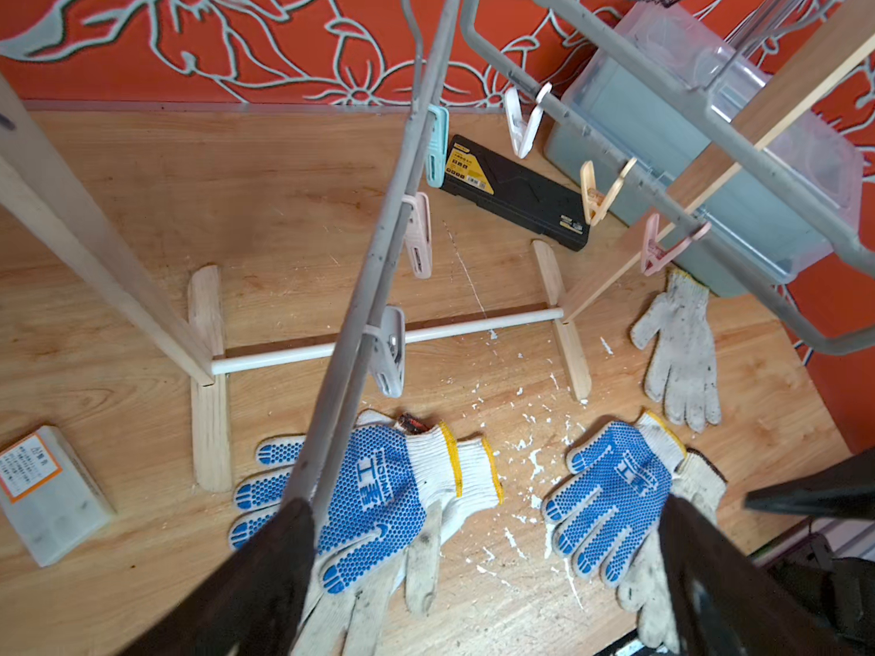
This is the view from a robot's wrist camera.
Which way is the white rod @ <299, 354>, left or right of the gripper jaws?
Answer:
Left
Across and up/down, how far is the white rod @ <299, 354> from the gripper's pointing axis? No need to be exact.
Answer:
20 centimeters left; 16 centimeters down
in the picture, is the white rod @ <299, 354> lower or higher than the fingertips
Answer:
Higher
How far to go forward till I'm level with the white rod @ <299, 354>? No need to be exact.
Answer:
29 centimeters
